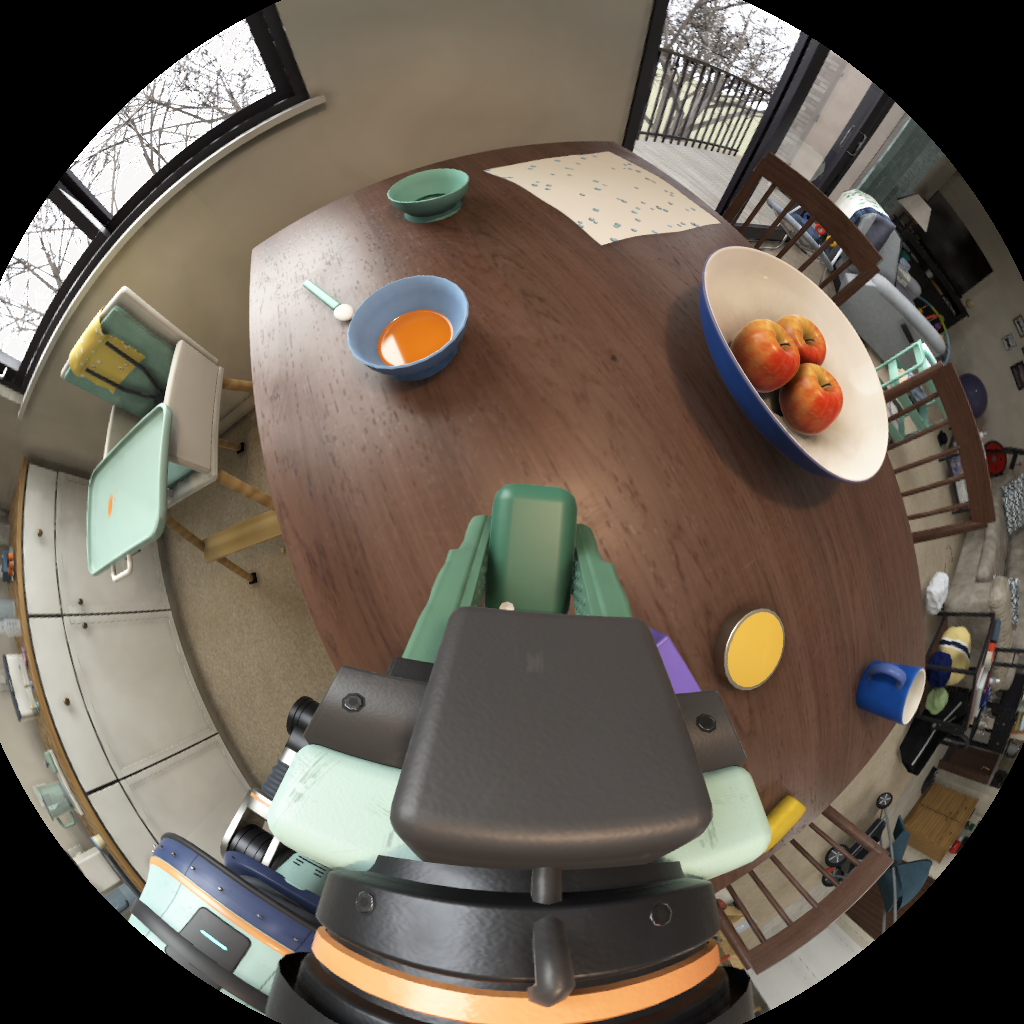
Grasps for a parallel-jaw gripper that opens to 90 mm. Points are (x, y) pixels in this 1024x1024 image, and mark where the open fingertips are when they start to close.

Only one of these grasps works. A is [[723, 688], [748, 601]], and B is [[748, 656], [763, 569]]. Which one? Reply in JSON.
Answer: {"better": "A", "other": "finger_hits_object"}

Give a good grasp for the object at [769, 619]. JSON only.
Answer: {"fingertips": [[730, 688], [749, 602]]}

